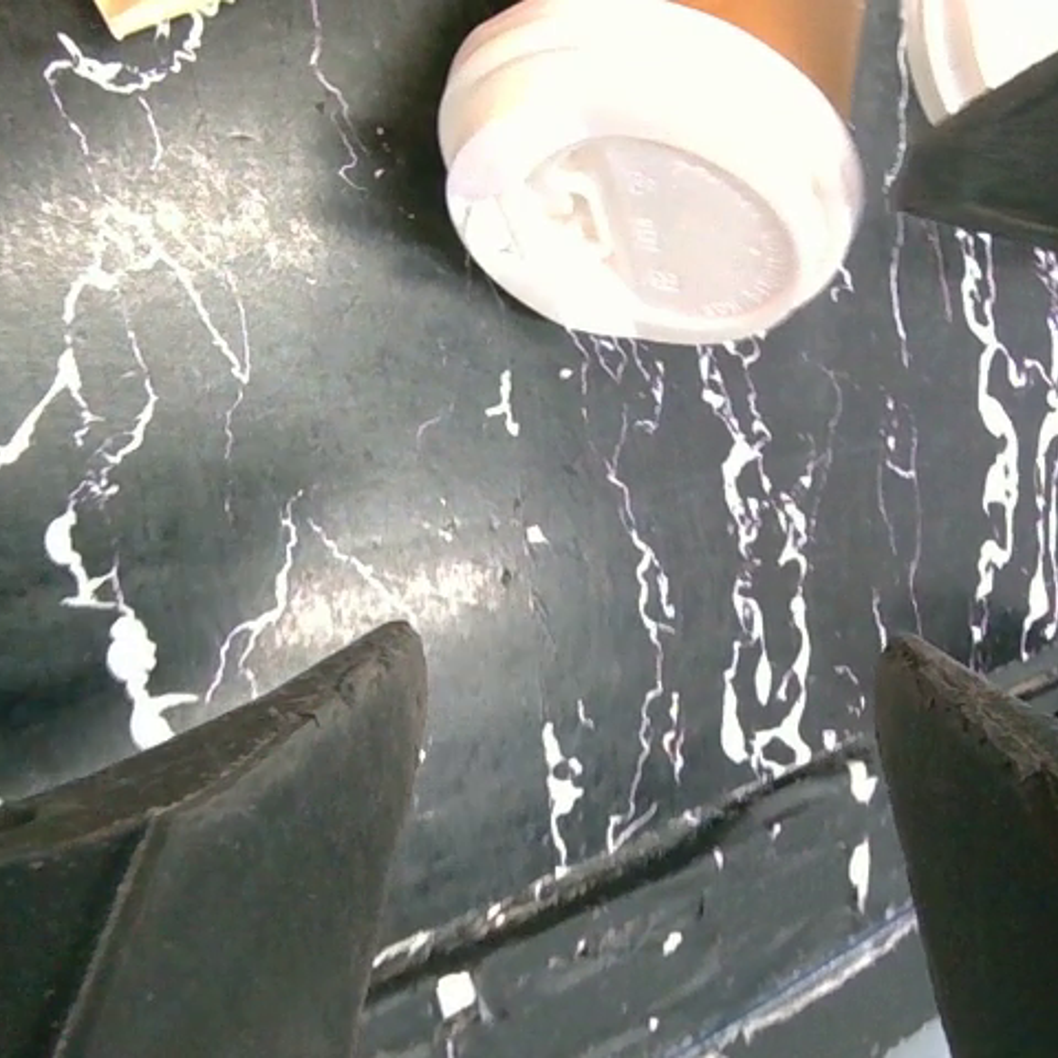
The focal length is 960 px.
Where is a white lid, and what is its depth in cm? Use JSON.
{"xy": [649, 148], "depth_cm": 17.4}
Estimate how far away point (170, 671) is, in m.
0.199
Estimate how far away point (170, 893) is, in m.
0.074
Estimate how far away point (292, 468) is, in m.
0.210
